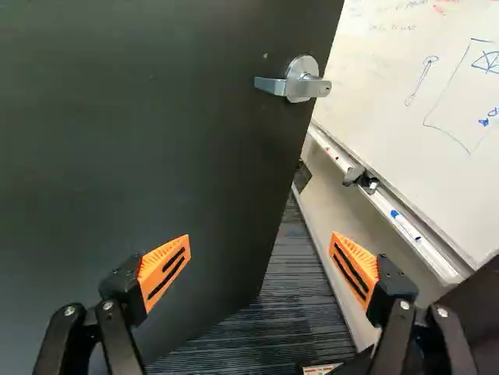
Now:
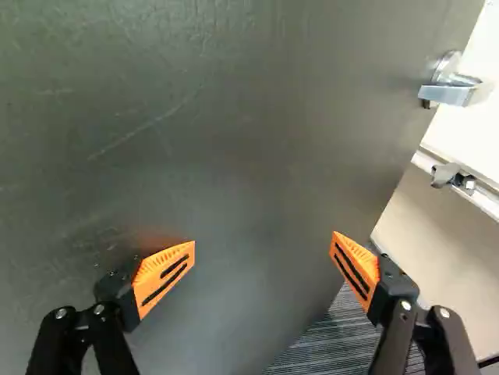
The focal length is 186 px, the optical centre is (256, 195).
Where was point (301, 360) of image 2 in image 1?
[219, 336]
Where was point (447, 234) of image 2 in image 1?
[363, 231]
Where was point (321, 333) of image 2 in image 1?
[247, 314]
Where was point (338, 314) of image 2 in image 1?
[266, 298]
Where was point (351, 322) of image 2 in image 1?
[276, 306]
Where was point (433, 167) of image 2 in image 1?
[349, 169]
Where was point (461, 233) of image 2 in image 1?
[372, 230]
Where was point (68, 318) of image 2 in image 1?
on the gripper
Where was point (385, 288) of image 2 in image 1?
on the gripper
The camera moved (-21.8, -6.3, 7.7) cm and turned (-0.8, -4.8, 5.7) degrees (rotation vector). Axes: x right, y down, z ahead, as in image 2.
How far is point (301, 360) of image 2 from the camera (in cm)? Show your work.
In image 1: (219, 336)
Lens distortion: small
Corrected for the turn = (219, 336) rotated by (0.8, 4.8, -5.7) degrees = (249, 333)
Parallax in x = 249 - 301 = -52 px
Pixels from centre = 249 - 256 = -7 px
Depth = (focal length * move right - pixels from centre * move ahead) / parallax = (186 * (-21.8) - (-7) * 7.7) / (-52) = (-4054.8 - (-53.9)) / (-52) = -4000.9 / (-52) = 76.9 cm
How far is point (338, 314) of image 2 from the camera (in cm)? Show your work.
In image 1: (266, 298)
Lens distortion: small
Corrected for the turn = (266, 298) rotated by (0.8, 4.8, -5.7) degrees = (292, 293)
Parallax in x = 292 - 338 = -46 px
Pixels from centre = 292 - 256 = 36 px
Depth = (focal length * move right - pixels from centre * move ahead) / parallax = (186 * (-21.8) - 36 * 7.7) / (-46) = (-4054.8 - 277.2) / (-46) = -4332 / (-46) = 94.2 cm
